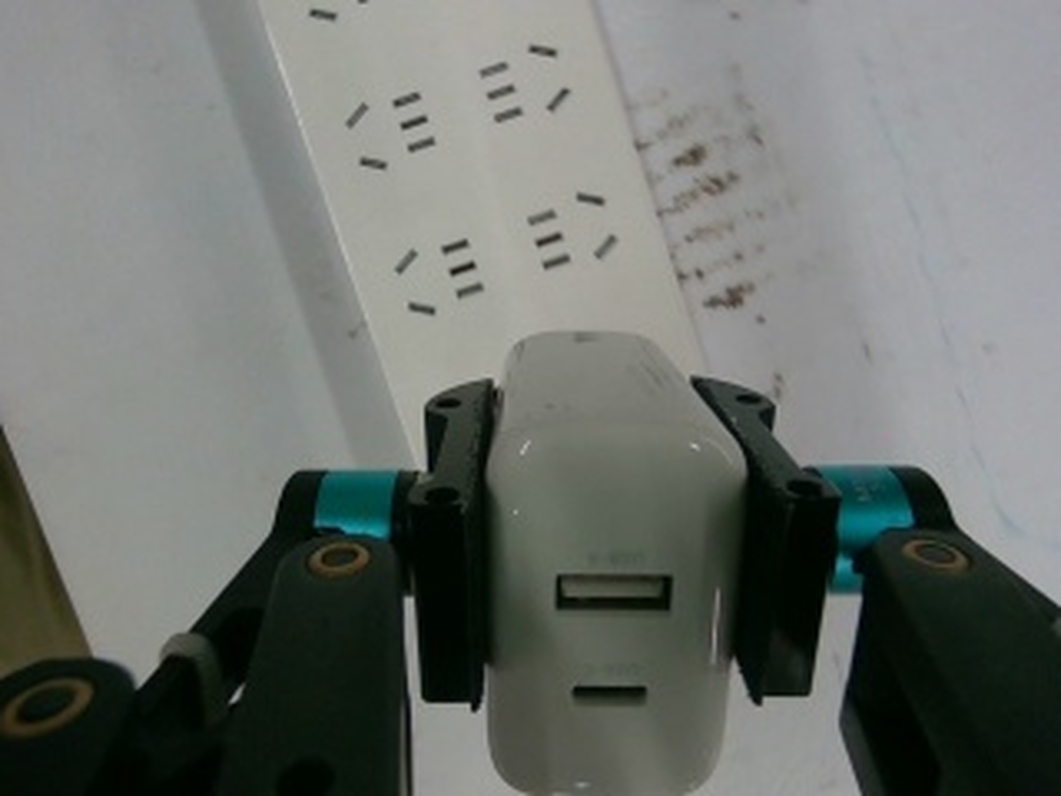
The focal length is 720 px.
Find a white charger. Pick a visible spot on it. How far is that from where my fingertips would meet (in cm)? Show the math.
Where the fingertips would meet: pixel (573, 439), depth ≈ 11.2 cm
White charger: pixel (615, 548), depth ≈ 7.9 cm
Forward = object depth − fingertip depth = 7.9 − 11.2 = -3.3 cm
Right of the fingertips ≈ 0.2 cm
Down from the fingertips ≈ 1.0 cm
Total distance = √(forward² + right² + down²) = √((-3.3)² + 0.2² + 1.0²) = 3.5 cm
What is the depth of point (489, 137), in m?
0.197
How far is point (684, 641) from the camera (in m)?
0.082
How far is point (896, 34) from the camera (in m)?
0.220
